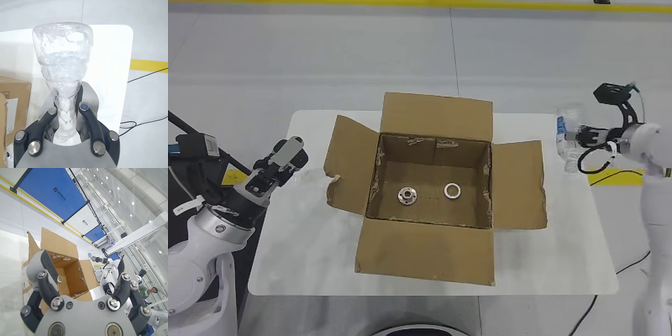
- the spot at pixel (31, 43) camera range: 32.4 cm
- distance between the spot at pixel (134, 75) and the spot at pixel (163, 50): 33.2 cm
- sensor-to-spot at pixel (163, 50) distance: 81.0 cm
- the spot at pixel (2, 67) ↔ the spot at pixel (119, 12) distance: 104.7 cm
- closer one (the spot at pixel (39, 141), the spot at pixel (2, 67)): The spot at pixel (39, 141)
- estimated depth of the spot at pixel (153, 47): 81.5 cm
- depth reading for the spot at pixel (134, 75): 82.8 cm
